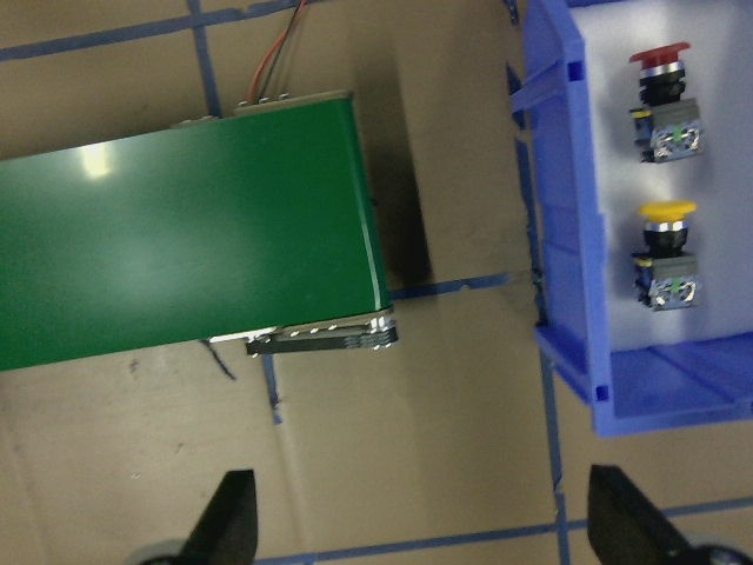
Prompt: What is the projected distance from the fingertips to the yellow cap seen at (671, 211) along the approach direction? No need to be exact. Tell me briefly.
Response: I'd say 24cm.

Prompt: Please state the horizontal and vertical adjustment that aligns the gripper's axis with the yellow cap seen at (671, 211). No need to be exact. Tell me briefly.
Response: It needs 19cm right and 9cm up.

